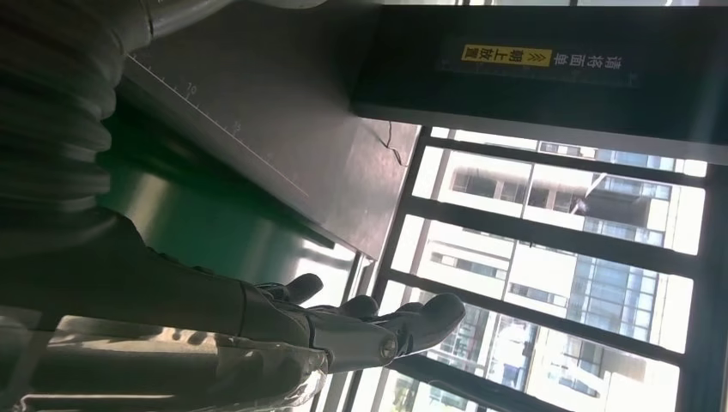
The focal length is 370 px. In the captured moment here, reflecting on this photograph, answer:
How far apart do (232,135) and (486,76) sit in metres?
0.237

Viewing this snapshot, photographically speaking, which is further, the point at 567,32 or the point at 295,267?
the point at 295,267

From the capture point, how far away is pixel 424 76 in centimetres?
36.0

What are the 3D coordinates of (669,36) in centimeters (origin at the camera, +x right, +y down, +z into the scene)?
(25.2, -14.4, 30.1)

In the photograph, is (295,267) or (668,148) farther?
(295,267)

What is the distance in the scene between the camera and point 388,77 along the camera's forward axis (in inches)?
14.60

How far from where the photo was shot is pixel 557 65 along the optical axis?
325 millimetres

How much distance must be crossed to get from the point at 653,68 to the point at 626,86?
24 millimetres

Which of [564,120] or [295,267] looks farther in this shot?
[295,267]

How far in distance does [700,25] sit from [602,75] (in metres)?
0.076

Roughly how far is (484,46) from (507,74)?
3.5 centimetres

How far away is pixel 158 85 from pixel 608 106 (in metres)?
0.336

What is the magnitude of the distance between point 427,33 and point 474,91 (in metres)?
0.077

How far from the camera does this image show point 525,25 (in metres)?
0.336

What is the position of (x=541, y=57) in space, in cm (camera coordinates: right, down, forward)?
(16.1, -13.9, 33.0)

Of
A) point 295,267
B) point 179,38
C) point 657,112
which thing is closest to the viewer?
point 179,38

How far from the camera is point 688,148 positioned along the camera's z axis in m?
0.299

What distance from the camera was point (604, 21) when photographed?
0.316m

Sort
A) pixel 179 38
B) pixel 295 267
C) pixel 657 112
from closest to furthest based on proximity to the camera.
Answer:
pixel 179 38 < pixel 657 112 < pixel 295 267

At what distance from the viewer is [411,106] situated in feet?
1.191

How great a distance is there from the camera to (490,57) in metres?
0.343

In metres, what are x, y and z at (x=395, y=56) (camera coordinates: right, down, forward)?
(0.033, -0.156, 0.371)

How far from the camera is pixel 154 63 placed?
181mm
